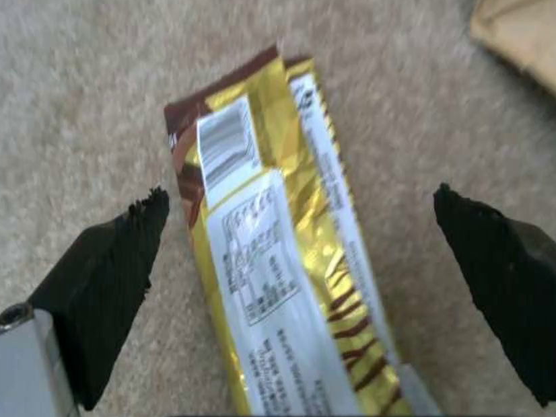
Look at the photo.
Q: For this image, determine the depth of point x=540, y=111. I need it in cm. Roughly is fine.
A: 14 cm.
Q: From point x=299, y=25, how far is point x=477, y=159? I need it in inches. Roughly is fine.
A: 4 in.
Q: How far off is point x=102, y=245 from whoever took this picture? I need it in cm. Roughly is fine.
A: 9 cm.
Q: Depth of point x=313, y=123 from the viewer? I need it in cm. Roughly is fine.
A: 14 cm.
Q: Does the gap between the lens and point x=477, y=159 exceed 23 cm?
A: No.
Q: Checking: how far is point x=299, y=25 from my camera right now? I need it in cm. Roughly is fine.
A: 17 cm.
